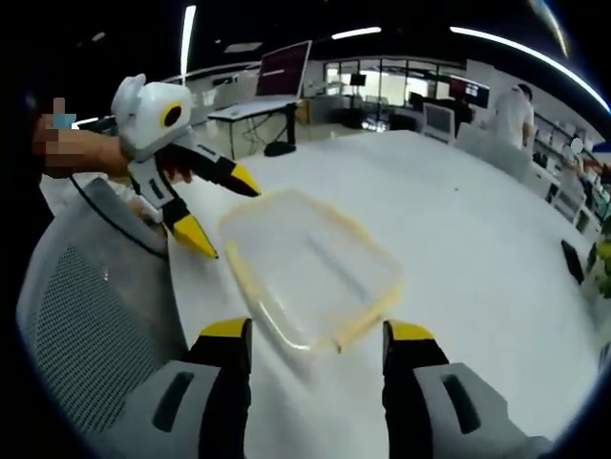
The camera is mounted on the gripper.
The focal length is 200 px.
Question: Which has more distance from the camera: the spot at pixel (291, 210) or the spot at pixel (370, 176)?
(A) the spot at pixel (291, 210) (B) the spot at pixel (370, 176)
Answer: B

Question: In this picture, how far from the camera is the spot at pixel (395, 76)?
(A) 148.7 inches (B) 74.9 inches
Answer: A

Question: How far into the scene is the spot at pixel (221, 99), counting from the camera?
(A) 171.0 inches (B) 353.3 inches (C) 730.1 inches (D) 1508.8 inches
Answer: A

Question: What's the depth of the spot at pixel (193, 187) in this frame?
(A) 16.9 inches (B) 9.8 inches
Answer: A

Question: The spot at pixel (429, 272) — depth?
(A) 4.6 inches (B) 2.4 inches (C) 1.3 inches (D) 8.8 inches
Answer: D

Question: Please compute the straight-line distance between the spot at pixel (291, 210) and the spot at pixel (370, 176).
(A) 15.2 inches (B) 4.8 inches (C) 8.5 inches (D) 2.7 inches
Answer: C

